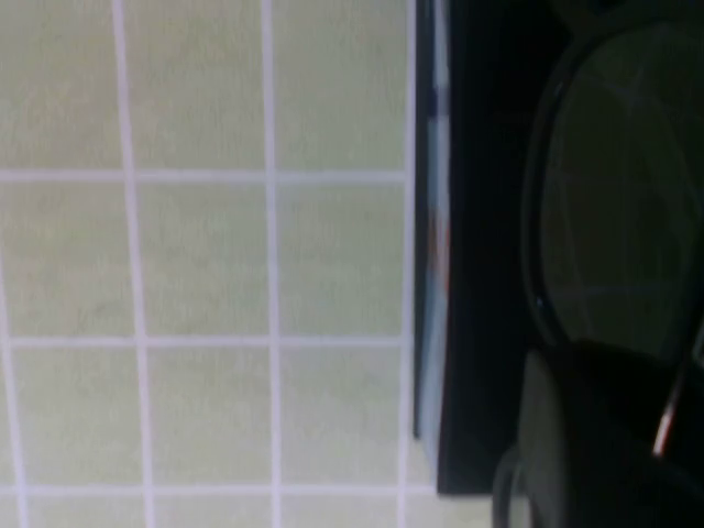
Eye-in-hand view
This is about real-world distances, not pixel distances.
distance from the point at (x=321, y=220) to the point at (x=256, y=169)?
About 2.3 centimeters
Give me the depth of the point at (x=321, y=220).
About 19.3 centimeters
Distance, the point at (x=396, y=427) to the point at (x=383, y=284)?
About 4.6 centimeters
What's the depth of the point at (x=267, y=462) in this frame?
About 21.1 centimeters
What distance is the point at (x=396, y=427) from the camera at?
About 20.8 centimeters
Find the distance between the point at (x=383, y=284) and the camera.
About 19.7 centimeters
